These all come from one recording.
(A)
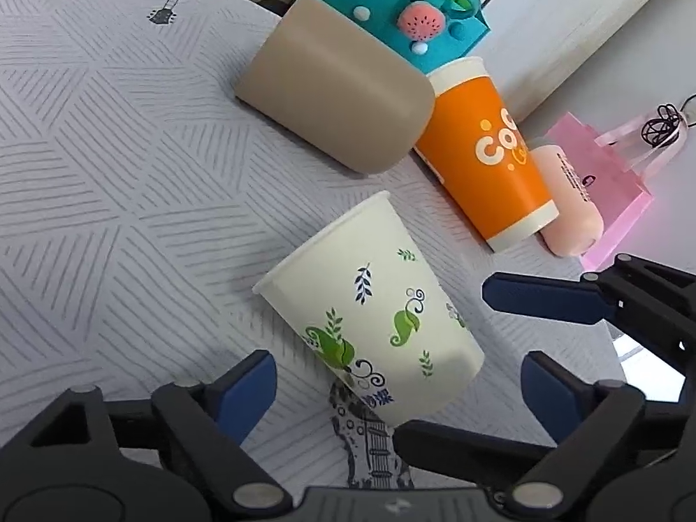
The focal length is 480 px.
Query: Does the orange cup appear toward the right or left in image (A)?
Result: Right
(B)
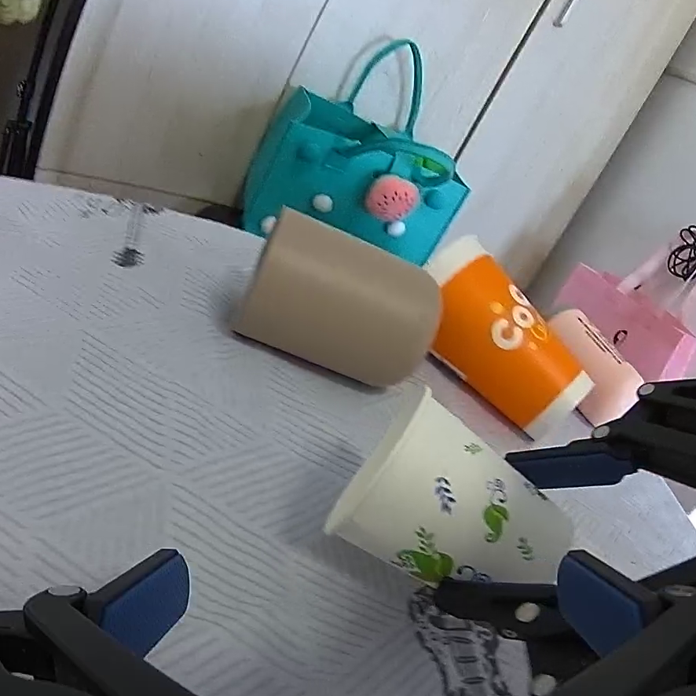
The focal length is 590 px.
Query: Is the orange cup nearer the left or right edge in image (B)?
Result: Right
